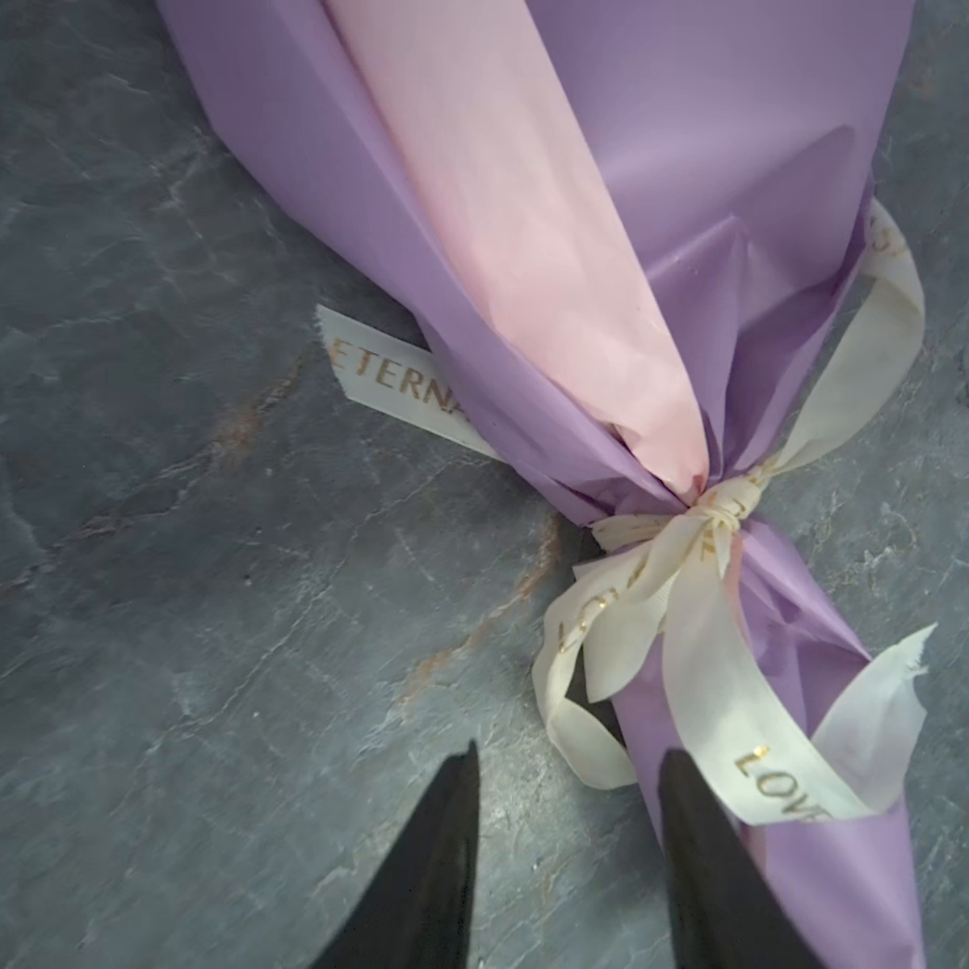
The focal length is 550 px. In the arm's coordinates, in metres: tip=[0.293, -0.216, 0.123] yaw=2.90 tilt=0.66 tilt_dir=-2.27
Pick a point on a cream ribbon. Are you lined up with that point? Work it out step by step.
Cream ribbon: pixel (782, 775)
Going straight down, the gripper lands at: (452, 665)
Gap right in the image ≈ 0.062 m
Gap up in the image ≈ -0.009 m
Image right, in the arm's axes = (cos(yaw), sin(yaw)) = (cos(2.90), sin(2.90)) = (-0.971, 0.239)
Image up, in the arm's axes = (-sin(yaw), cos(yaw)) = (-0.239, -0.971)
Move = gap right × image right + gap up × image up = 0.062 × (-0.971, 0.239) + (-0.009) × (-0.239, -0.971) = (-0.058, 0.024) m
New position = tip + move = (0.293, -0.216) + (-0.058, 0.024) = (0.235, -0.192) m
Length of the move = √((-0.058)² + 0.024²) = 0.063 m
Lined up (within 0.02 m)? 0.063 ≥ 0.02, so no
